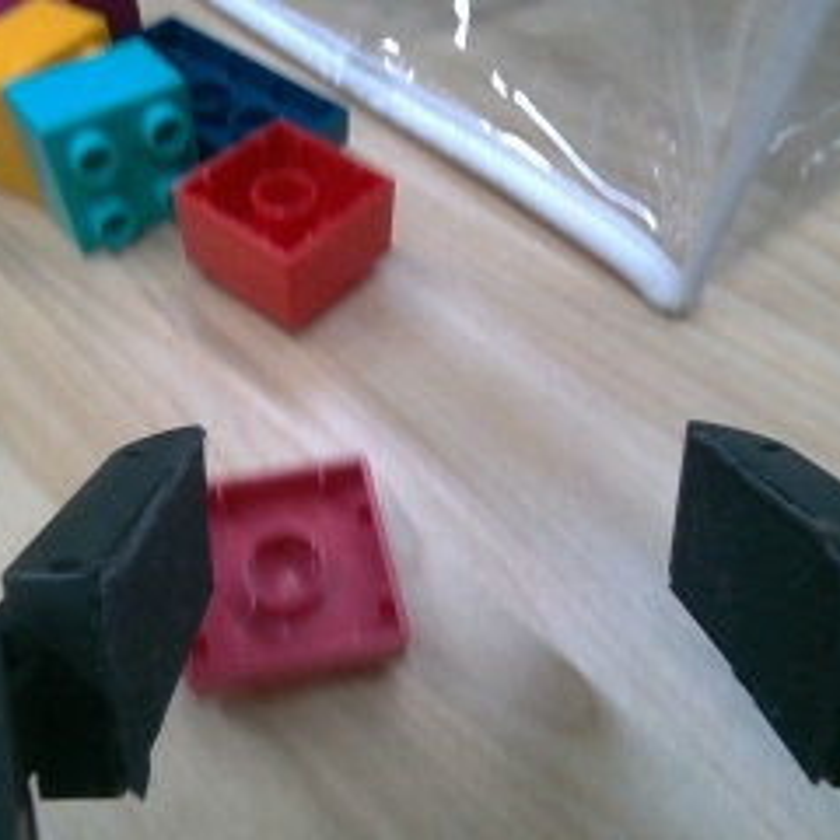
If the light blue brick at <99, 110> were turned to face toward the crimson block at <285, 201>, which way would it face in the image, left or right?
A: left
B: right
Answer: B: right
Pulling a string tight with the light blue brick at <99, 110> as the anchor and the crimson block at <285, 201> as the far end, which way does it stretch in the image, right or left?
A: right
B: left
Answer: A: right
